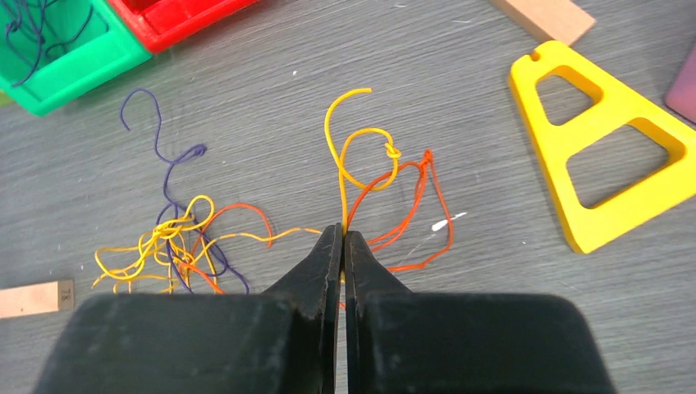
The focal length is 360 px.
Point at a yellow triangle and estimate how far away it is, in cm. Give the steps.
Position in the image: (548, 139)
Endpoints: (584, 57), (644, 222)
Apparent span = √((644 - 584)² + (222 - 57)²) = 176 px
Actual span ≈ 10.7 cm
Distance = focal length · actual span / apparent span = 360 · 10.7 / 176 = 21.9 cm
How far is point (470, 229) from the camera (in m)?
0.240
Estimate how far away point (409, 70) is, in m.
0.262
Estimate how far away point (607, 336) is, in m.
0.215
